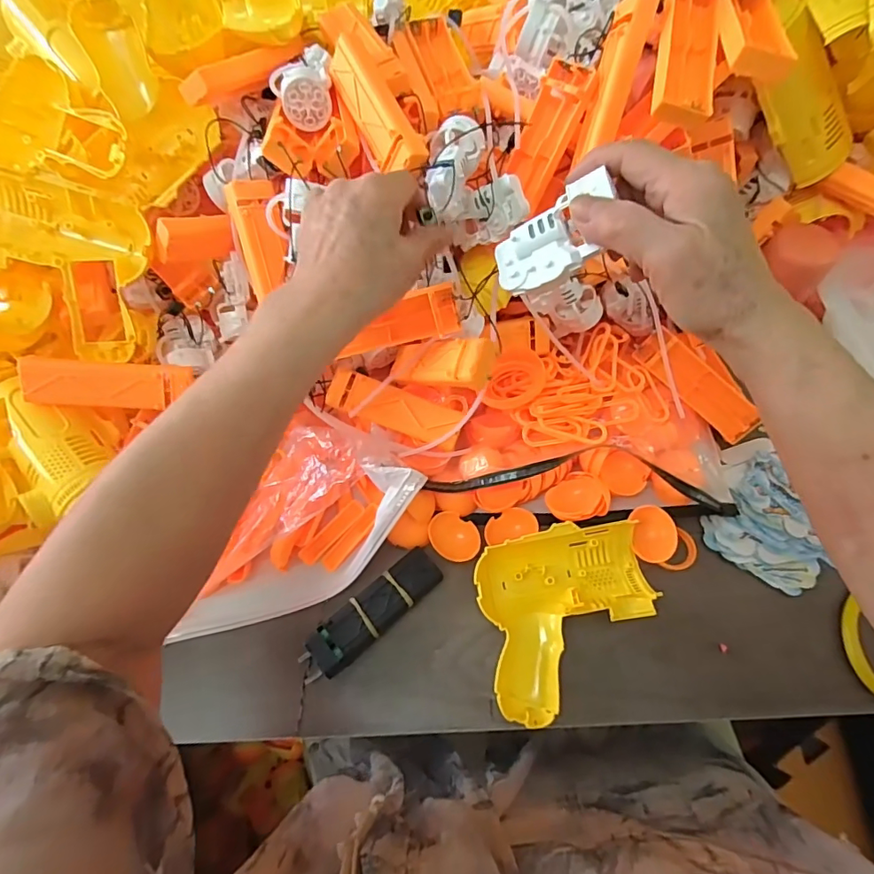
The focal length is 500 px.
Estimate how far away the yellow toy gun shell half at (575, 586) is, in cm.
36.7
